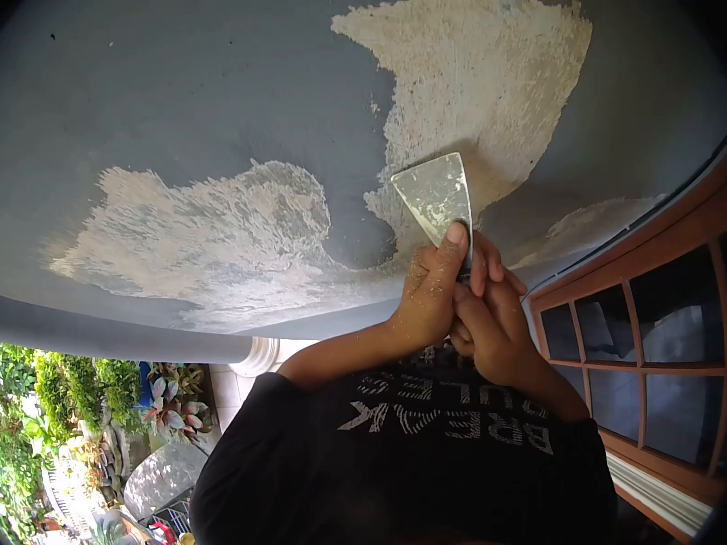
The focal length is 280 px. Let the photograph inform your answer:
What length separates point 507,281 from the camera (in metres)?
0.210

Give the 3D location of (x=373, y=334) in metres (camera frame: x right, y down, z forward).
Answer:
(0.010, 0.060, 0.267)

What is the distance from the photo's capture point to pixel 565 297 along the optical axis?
3.178 ft

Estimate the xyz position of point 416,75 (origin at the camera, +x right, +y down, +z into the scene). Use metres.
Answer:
(0.030, -0.108, 0.123)

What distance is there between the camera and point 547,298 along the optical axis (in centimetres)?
113.2

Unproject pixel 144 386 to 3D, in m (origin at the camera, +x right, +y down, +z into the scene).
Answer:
(-1.502, 0.780, 1.358)

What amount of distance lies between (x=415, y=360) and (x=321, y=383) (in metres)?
0.200

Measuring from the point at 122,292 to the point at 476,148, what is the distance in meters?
0.460

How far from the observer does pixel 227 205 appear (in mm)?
200

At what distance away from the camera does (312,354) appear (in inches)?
13.02

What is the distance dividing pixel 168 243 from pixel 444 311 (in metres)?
0.261

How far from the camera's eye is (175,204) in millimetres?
176

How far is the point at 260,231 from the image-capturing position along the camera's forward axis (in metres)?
0.255

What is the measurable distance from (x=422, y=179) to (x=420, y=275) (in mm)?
76

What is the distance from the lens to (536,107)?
0.147m

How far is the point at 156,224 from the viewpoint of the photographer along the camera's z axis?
188 mm
